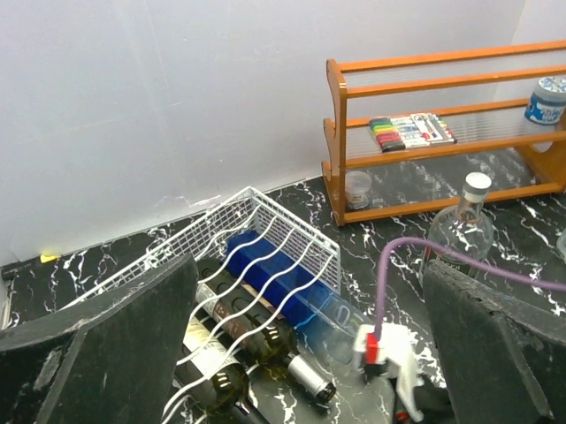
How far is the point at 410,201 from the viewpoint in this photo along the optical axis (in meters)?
0.800

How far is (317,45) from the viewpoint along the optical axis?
72.8 cm

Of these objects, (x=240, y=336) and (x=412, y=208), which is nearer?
(x=240, y=336)

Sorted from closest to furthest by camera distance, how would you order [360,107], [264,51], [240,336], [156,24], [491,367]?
1. [491,367]
2. [240,336]
3. [156,24]
4. [264,51]
5. [360,107]

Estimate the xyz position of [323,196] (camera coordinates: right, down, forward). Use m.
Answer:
(0.090, -0.034, 0.837)

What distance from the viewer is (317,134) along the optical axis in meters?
0.853

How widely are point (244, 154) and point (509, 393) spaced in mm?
770

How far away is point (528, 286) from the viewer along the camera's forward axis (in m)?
0.627

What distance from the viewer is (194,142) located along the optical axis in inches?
30.08

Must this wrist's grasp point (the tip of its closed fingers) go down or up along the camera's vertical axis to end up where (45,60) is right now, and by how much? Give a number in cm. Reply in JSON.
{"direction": "up", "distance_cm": 24.6}

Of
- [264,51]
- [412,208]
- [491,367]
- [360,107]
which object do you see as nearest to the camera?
[491,367]

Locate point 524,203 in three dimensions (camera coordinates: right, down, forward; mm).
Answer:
(510, -18, 763)

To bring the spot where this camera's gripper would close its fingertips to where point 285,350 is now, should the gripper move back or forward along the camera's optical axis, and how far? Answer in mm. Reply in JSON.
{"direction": "forward", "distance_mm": 390}

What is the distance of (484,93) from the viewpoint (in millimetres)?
899

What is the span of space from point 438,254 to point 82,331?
0.576 m

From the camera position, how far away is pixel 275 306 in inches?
23.31

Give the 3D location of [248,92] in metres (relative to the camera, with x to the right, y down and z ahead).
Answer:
(-0.063, -0.229, 0.740)

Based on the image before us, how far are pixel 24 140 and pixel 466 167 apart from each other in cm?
87.5

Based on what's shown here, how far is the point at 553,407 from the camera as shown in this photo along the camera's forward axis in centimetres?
6.4

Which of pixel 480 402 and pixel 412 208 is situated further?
pixel 412 208

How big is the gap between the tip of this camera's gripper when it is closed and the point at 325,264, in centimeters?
42.2

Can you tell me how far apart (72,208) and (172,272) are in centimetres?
73.0

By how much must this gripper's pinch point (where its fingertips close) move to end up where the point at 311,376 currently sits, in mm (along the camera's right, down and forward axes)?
(30, 204, 364)

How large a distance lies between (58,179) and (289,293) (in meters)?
0.478

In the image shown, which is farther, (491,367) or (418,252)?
(418,252)

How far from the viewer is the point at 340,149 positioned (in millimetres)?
630

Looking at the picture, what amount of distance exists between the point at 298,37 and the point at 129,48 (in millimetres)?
290
